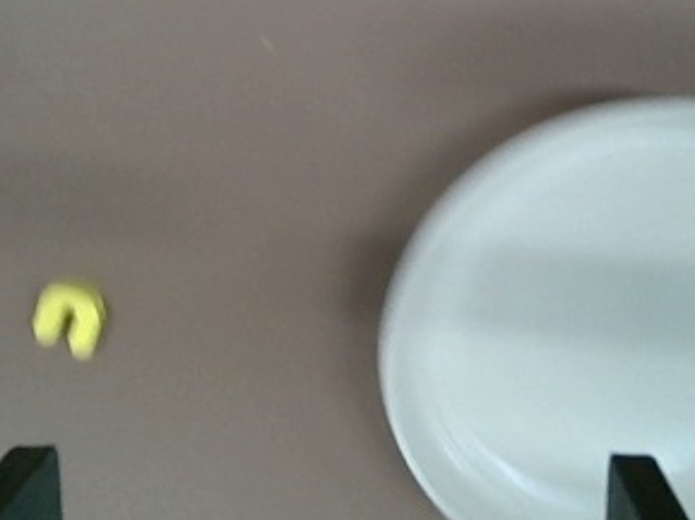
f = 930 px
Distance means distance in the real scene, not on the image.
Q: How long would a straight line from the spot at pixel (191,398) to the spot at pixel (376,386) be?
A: 3.0 in
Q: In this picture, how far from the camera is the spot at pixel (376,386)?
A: 15.0 in
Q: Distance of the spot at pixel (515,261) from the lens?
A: 13.7 in
